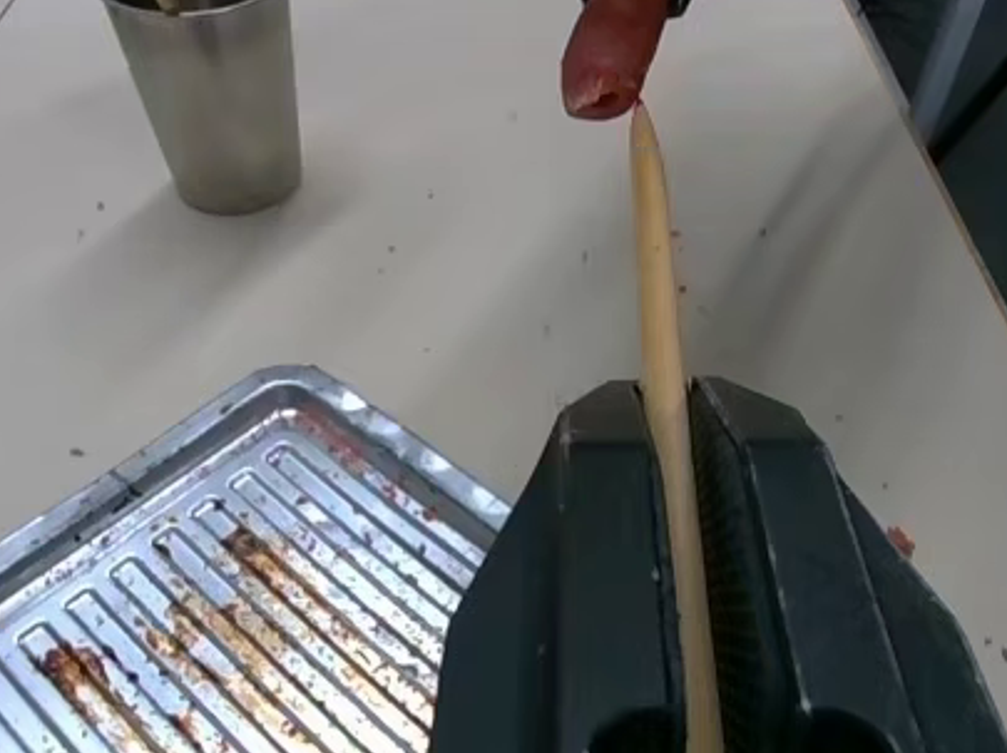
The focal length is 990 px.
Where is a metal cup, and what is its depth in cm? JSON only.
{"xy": [212, 65], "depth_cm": 32.4}
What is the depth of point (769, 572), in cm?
6.6
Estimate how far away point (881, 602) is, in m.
0.066
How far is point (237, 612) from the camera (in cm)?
24.2
